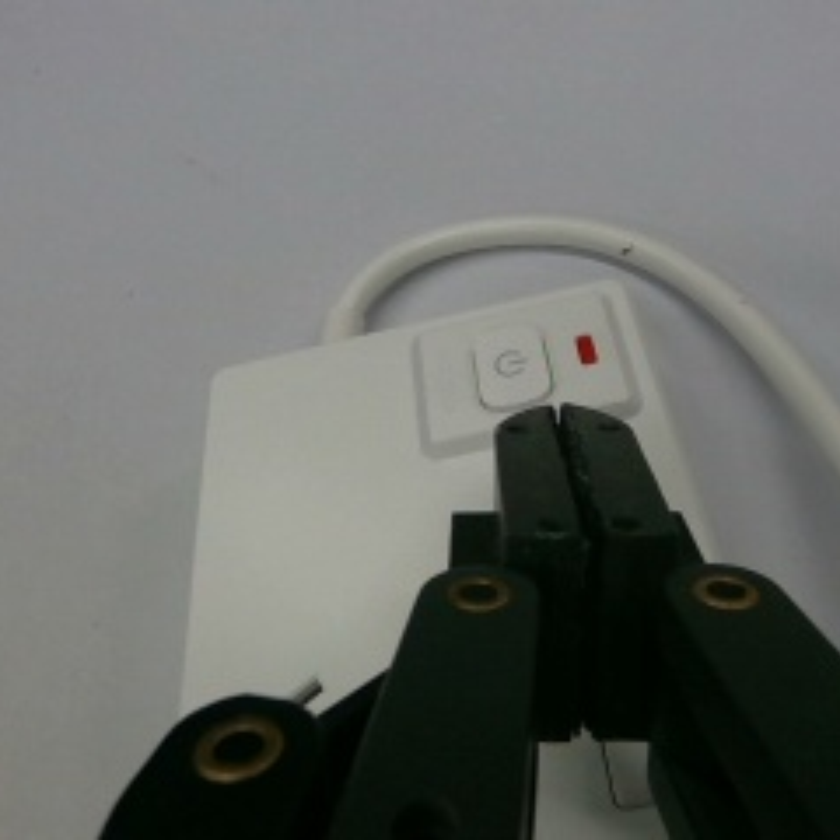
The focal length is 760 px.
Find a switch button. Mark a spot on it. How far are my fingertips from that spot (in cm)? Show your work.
Where the fingertips would meet: pixel (552, 463), depth ≈ 11.2 cm
Switch button: pixel (512, 362), depth ≈ 13.7 cm
Ahead = object depth − fingertip depth = 13.7 − 11.2 = 2.5 cm
Right of the fingertips ≈ -0.5 cm
Down from the fingertips ≈ -1.7 cm
Straight-line distance = √(ahead² + right² + down²) = √(2.5² + (-0.5)² + (-1.7)²) = 3.1 cm
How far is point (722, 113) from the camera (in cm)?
20.4
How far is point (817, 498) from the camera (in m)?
0.140
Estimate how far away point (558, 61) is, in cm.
23.0
